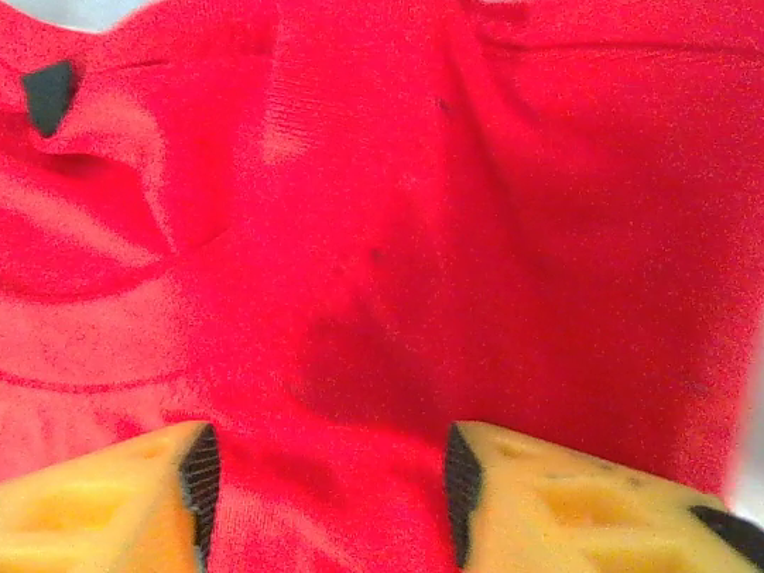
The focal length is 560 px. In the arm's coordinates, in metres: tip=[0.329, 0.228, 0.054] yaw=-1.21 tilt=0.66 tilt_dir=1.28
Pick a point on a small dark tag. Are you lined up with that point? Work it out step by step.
Small dark tag: pixel (50, 93)
Where the gripper would land if it went straight down: (382, 413)
Offset right in the image ≈ -0.079 m
Offset up in the image ≈ 0.067 m
Image right, in the arm's axes = (cos(yaw), sin(yaw)) = (cos(-1.21), sin(-1.21)) = (0.353, -0.936)
Image up, in the arm's axes = (-sin(yaw), cos(yaw)) = (0.936, 0.353)
Move = offset right × image right + offset up × image up = -0.079 × (0.353, -0.936) + 0.067 × (0.936, 0.353) = (0.035, 0.098) m
Target = tip + move = (0.329, 0.228) + (0.035, 0.098) = (0.364, 0.326) m
Distance to move = √(0.035² + 0.098²) = 0.104 m
Lined up (within 0.02 m)? 0.104 ≥ 0.02, so no
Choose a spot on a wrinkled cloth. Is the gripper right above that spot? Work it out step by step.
Wrinkled cloth: pixel (470, 178)
Where the gripper would land if it went straight down: (382, 413)
Offset right in the image ≈ 0.016 m
Offset up in the image ≈ 0.045 m
Image right, in the arm's axes = (cos(yaw), sin(yaw)) = (cos(-1.21), sin(-1.21)) = (0.353, -0.936)
Image up, in the arm's axes = (-sin(yaw), cos(yaw)) = (0.936, 0.353)
Move = offset right × image right + offset up × image up = 0.016 × (0.353, -0.936) + 0.045 × (0.936, 0.353) = (0.048, 0.001) m
Target = tip + move = (0.329, 0.228) + (0.048, 0.001) = (0.377, 0.229) m
Distance to move = √(0.048² + 0.001²) = 0.048 m
Lined up (within 0.02 m)? 0.048 ≥ 0.02, so no
